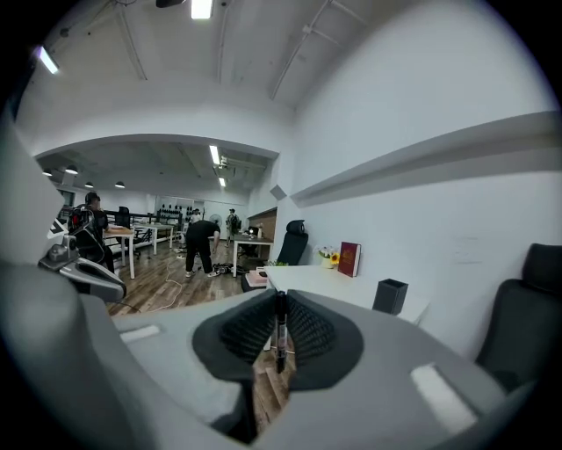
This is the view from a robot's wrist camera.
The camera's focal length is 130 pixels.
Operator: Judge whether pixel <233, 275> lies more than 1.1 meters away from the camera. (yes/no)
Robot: yes
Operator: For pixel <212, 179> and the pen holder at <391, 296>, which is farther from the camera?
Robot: pixel <212, 179>
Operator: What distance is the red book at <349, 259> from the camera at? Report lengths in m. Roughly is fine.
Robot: about 0.8 meters
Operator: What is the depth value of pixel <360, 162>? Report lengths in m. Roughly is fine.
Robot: about 0.7 meters
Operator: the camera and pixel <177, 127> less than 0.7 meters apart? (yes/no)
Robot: no
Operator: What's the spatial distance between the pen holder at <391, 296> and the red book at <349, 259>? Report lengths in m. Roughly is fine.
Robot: about 0.5 meters
